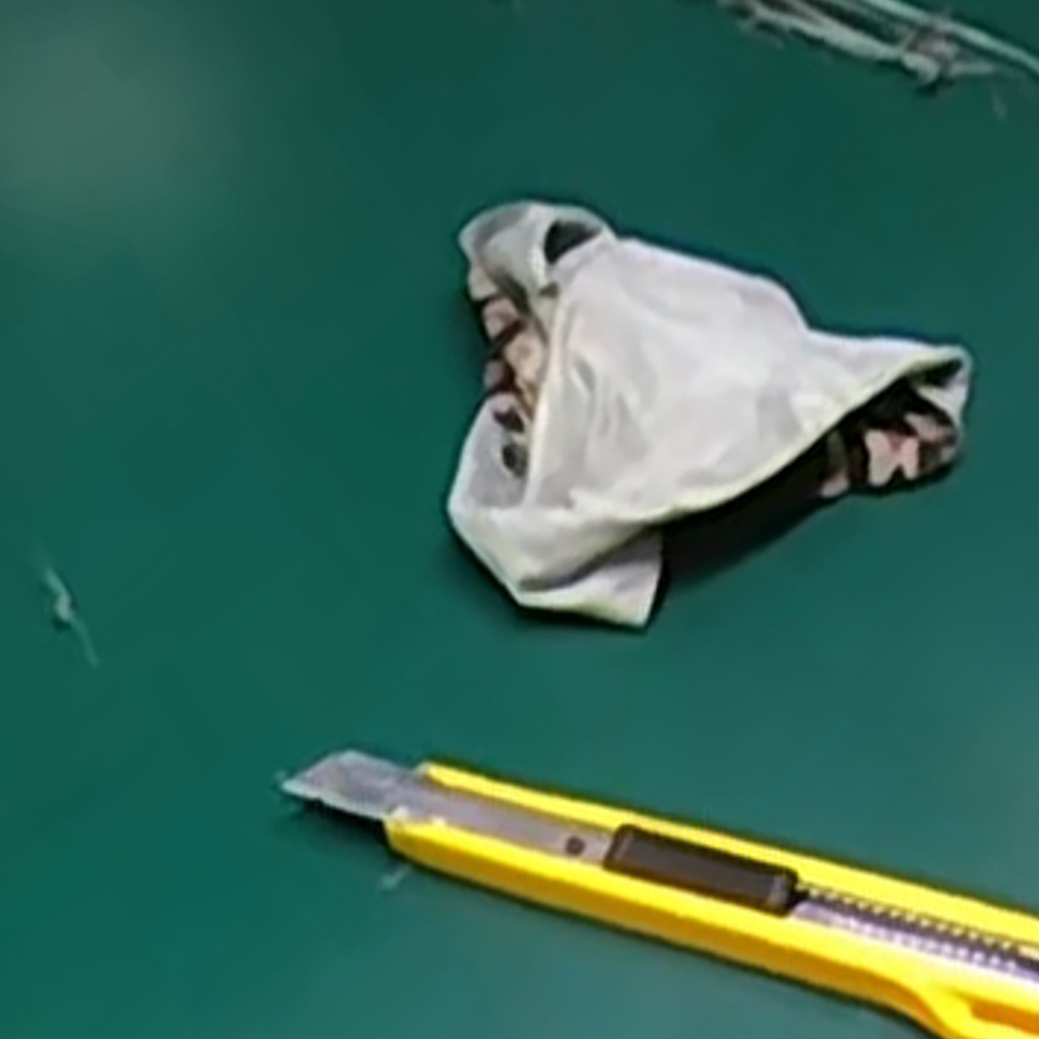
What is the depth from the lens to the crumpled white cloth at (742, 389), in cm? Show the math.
Edge pixels: (470, 422), (964, 419)
True size parallel to the image plane ≈ 9.5 cm
Size in pixels = √((964 − 470)² + (422 − 419)²) = 494 px
Focal length ≈ 2220 px
Depth = focal length × true size / size in pixels = 2220 × 9.5 / 494 = 42.7 cm
